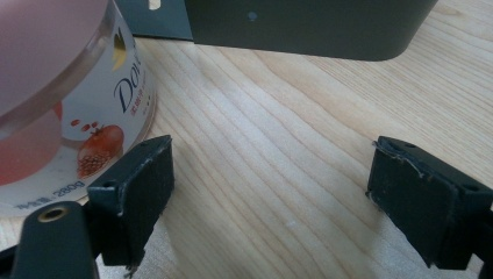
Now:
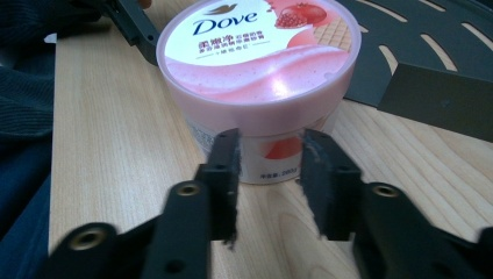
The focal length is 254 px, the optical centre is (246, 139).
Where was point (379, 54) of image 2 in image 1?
out of view
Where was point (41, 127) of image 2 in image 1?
out of view
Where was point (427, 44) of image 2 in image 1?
out of view
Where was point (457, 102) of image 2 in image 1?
[261, 14]
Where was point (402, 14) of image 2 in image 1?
out of view
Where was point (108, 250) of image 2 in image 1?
on the gripper
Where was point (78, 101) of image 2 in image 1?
out of view
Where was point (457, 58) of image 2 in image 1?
out of view
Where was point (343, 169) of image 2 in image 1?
on the gripper
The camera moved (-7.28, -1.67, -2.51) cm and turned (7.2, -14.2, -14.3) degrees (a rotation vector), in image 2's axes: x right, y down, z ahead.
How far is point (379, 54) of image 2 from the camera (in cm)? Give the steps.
Match in image 1: out of view, so can't triangulate
Estimated depth ~ 20.4 cm
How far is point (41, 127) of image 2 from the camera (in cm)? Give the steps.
Match in image 1: out of view, so can't triangulate
Estimated depth ~ 22.1 cm
